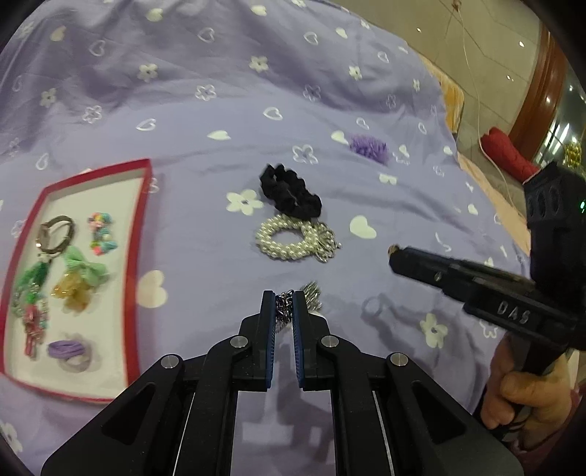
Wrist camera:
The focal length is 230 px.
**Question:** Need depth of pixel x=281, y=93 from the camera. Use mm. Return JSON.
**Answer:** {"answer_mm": 433}

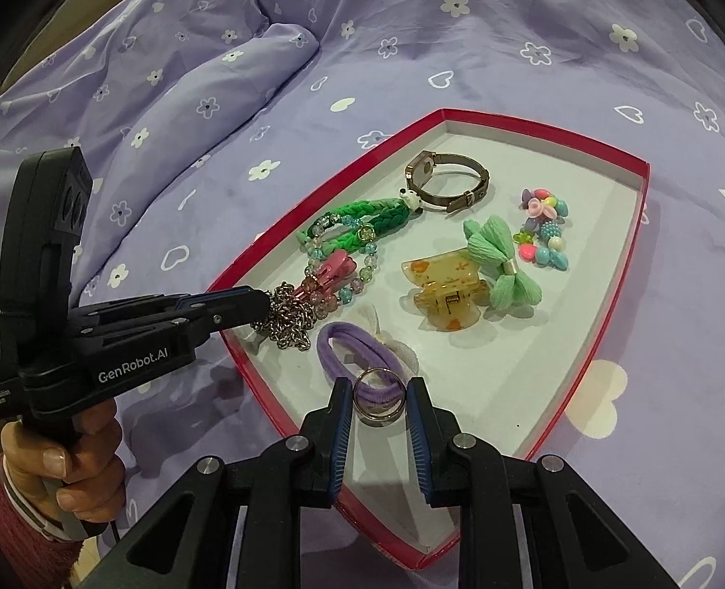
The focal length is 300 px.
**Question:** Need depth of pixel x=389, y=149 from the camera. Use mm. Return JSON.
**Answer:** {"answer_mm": 246}

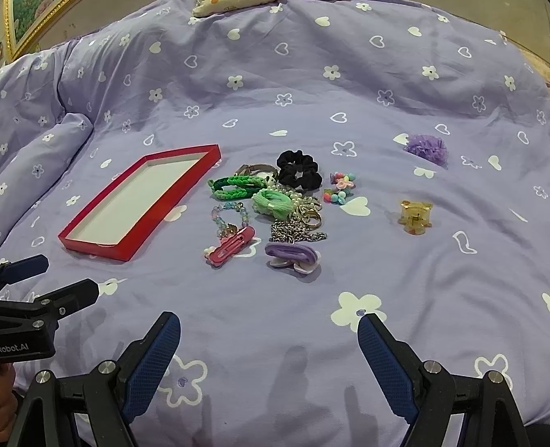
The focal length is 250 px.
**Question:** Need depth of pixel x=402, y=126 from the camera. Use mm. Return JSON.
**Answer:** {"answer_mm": 461}

